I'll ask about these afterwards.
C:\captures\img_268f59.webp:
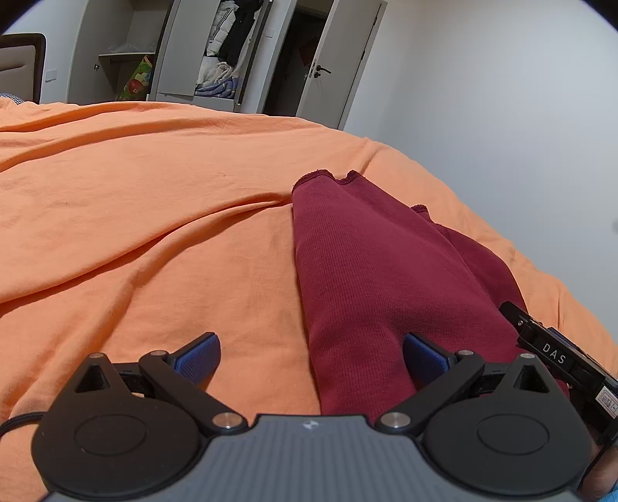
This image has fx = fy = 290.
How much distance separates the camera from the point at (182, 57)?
About 1.99 m.

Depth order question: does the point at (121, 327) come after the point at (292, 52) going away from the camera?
no

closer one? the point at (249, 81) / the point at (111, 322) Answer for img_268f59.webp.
The point at (111, 322) is closest.

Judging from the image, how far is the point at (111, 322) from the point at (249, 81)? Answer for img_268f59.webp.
2.93 m or so.

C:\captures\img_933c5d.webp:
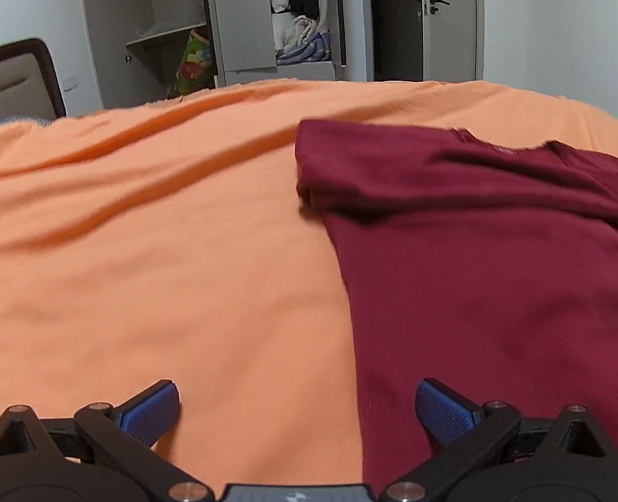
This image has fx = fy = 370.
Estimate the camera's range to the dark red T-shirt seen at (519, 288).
Maybe 0.17 m.

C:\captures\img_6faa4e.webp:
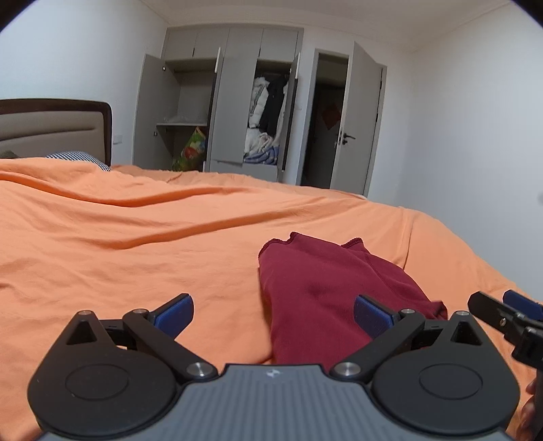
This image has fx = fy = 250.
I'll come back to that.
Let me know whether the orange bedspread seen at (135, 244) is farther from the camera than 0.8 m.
no

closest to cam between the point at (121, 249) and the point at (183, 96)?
The point at (121, 249) is nearer the lens.

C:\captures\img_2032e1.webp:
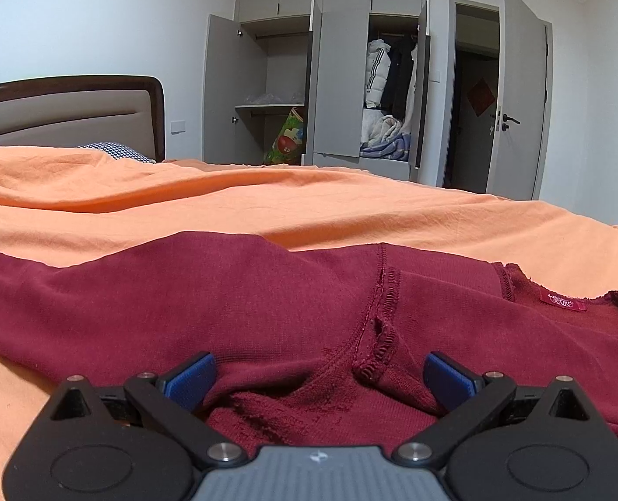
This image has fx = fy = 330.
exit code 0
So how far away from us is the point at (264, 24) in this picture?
2.63 m.

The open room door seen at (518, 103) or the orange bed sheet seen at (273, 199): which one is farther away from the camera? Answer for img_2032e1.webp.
The open room door, by depth.

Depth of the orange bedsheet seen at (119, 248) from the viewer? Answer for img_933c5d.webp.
About 0.25 m.

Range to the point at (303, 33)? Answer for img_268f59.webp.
3.34 m, roughly.

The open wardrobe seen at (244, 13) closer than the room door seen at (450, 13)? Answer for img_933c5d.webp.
no

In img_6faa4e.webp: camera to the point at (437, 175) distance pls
The point at (437, 175) sits about 2.10 m away.

